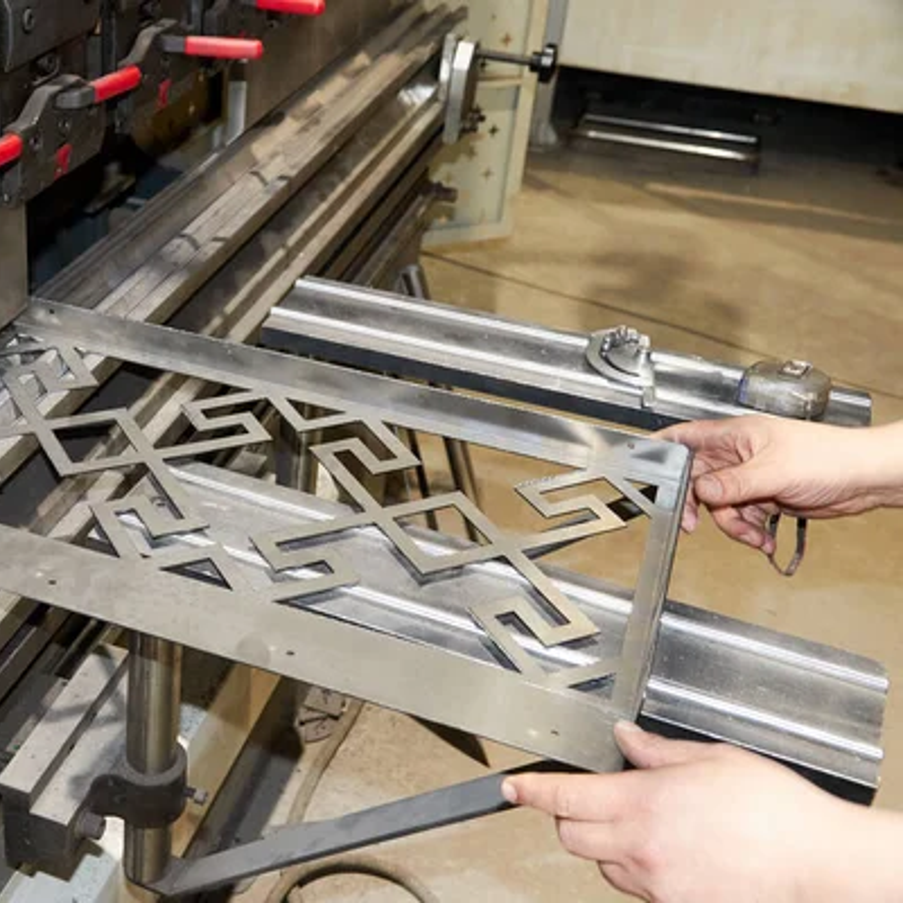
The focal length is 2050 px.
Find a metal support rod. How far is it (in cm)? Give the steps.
Pixel: (150, 743)
Endpoints: (145, 883), (154, 637)
Size in the image = sqrt((154 - 145)^2 + (883 - 637)^2) = 246 px
Physical size ≈ 17.8 cm
Depth = focal length * physical size / size in the image = 2050 * 17.8 / 246 = 148.3 cm
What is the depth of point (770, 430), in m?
1.533
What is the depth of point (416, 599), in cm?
132.0
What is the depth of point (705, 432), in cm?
155.6
